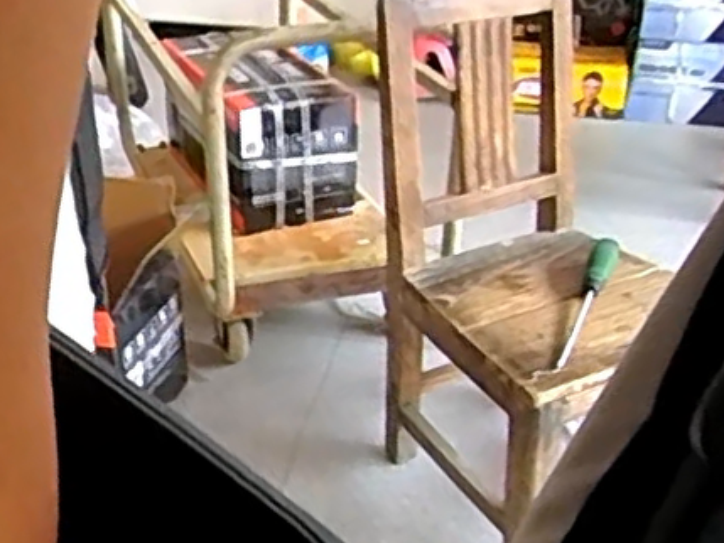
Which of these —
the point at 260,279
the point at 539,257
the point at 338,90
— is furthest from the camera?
the point at 338,90

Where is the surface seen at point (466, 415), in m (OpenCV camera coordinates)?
(0.147, 0.203, 1.373)

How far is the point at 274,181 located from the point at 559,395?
758 millimetres

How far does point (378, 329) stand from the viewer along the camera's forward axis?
160.1 centimetres

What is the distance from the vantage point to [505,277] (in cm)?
111.9

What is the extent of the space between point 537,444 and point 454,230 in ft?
1.611

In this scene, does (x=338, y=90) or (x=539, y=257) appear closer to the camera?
(x=539, y=257)

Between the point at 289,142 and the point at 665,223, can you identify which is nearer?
the point at 289,142

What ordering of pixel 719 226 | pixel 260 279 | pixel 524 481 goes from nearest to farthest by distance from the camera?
1. pixel 719 226
2. pixel 524 481
3. pixel 260 279

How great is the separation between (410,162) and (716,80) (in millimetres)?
1606

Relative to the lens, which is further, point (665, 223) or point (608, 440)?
point (665, 223)

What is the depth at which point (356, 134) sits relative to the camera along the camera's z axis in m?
1.603

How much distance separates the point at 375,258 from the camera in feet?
5.231

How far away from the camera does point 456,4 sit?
1.095 metres

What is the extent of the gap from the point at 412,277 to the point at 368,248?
459mm

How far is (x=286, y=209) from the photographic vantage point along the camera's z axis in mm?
1576

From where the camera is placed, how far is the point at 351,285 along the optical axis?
1.484 meters

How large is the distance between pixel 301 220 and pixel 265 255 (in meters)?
0.119

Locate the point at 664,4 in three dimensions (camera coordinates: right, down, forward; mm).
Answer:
(761, -667, 2588)

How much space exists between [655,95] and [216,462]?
8.421 ft

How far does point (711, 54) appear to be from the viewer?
2.489 m

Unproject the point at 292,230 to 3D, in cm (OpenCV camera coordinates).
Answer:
(-10.9, -6.3, 156.8)

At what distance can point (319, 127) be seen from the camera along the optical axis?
1.598 m
